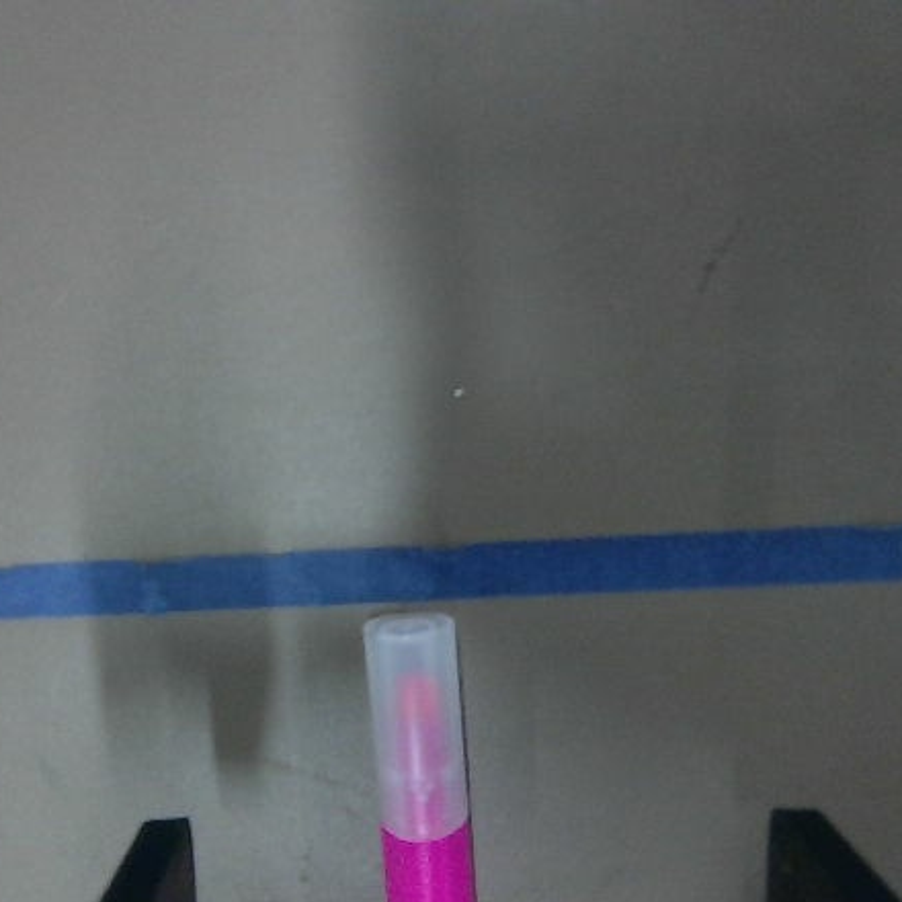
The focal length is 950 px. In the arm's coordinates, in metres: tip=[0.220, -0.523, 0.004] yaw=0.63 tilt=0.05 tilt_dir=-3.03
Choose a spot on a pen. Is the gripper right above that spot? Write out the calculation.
Pen: at (406, 646)
Where the gripper would land: (473, 817)
Error right in the image ≈ -0.011 m
Error up in the image ≈ 0.031 m
Image right, in the arm's axes = (cos(yaw), sin(yaw)) = (cos(0.63), sin(0.63)) = (0.808, 0.589)
Image up, in the arm's axes = (-sin(yaw), cos(yaw)) = (-0.589, 0.808)
Move = error right · image right + error up · image up = -0.011 · (0.808, 0.589) + 0.031 · (-0.589, 0.808) = (-0.027, 0.019) m
Target = tip + move = (0.220, -0.523) + (-0.027, 0.019) = (0.193, -0.504) m
Distance to move = √((-0.027)² + 0.019²) = 0.033 m
Lined up (within 0.02 m)? 0.033 ≥ 0.02, so no
